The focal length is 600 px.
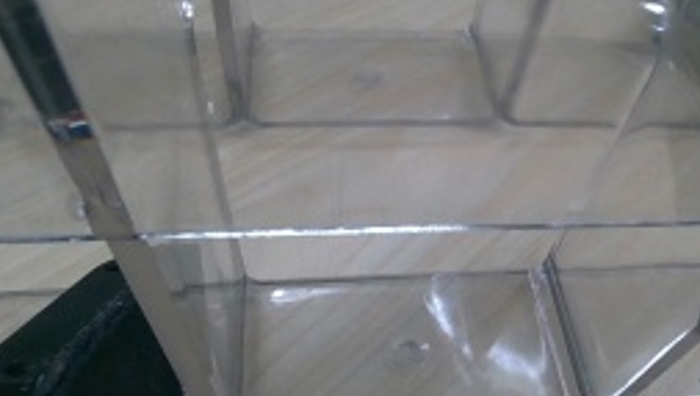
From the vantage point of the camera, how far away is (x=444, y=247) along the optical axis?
0.537 feet

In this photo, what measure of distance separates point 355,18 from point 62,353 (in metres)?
0.188

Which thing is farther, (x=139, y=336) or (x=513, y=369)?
(x=513, y=369)

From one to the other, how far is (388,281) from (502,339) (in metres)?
0.033

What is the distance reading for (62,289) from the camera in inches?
5.84

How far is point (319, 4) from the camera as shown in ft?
0.773

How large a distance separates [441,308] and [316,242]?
0.125 ft

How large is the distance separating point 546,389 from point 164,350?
0.313 feet

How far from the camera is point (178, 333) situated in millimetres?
78

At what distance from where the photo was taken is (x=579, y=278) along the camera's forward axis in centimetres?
15.8

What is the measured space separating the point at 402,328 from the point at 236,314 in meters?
0.040

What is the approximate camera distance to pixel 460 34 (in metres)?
0.227

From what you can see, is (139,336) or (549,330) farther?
(549,330)

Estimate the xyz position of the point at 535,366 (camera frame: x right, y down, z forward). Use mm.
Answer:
(44, 40, 138)

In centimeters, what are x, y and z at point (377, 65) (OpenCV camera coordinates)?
(1.0, -4.6, 21.3)

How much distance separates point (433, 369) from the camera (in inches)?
5.56

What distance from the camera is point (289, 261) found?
16.0cm

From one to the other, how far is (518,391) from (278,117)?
0.111 meters

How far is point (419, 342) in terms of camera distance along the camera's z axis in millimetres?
144

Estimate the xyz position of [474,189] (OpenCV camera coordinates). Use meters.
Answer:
(0.038, -0.002, 0.179)
